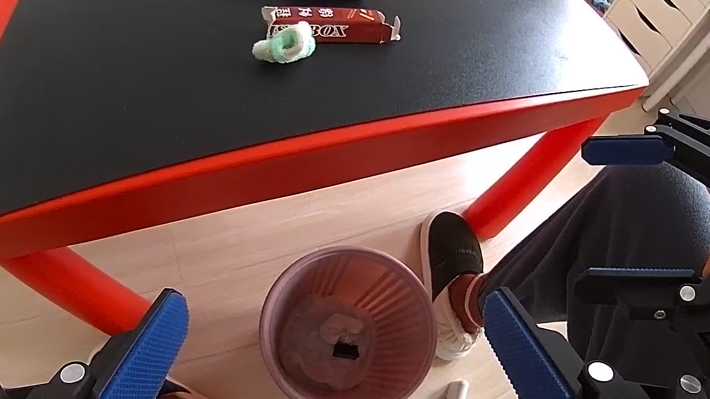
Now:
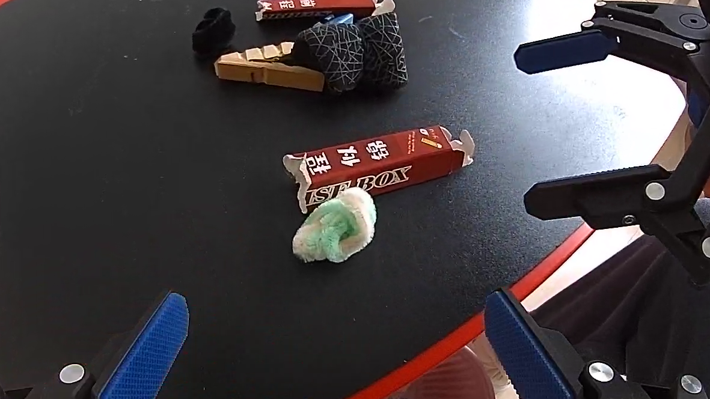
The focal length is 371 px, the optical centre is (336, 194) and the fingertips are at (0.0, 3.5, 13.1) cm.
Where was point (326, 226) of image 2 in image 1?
[275, 38]
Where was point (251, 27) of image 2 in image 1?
out of view
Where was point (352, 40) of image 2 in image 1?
out of view
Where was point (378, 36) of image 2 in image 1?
out of view
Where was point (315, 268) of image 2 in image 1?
[265, 71]
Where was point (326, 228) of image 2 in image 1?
[275, 39]
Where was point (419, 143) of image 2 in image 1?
[357, 15]
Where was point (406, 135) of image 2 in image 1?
[349, 10]
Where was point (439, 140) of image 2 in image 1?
[372, 16]
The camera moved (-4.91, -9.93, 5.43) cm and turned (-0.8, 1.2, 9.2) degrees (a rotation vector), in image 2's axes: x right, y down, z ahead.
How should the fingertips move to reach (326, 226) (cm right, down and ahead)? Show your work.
Same point in image 1: (275, 38)
Lens distortion: too large to triangulate
Depth by eye: about 14.4 cm
Right of the camera = (x - centre x) * depth / focal length = (326 - 336) * 14.4 / 371 = -0.4 cm
Down from the camera = (y - centre y) * depth / focal length = (226 - 194) * 14.4 / 371 = 1.2 cm
From the fingertips = (right, down, depth) - fingertips = (-0.4, 1.2, 14.4) - (0.0, 3.5, 13.1) = (-0.4, -2.3, 1.3) cm
If I closed now, would that point be between the fingertips? no
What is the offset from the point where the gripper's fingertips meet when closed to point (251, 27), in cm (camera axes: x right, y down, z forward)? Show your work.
Same point in image 1: out of view, so can't triangulate
Depth by eye: about 22.3 cm
Right of the camera: about -5.6 cm
Down from the camera: about -11.0 cm
From the fingertips = (right, down, depth) - fingertips = (-5.6, -11.0, 22.3) - (0.0, 3.5, 13.1) = (-5.6, -14.5, 9.2) cm
If I closed now, would that point be between the fingertips? no
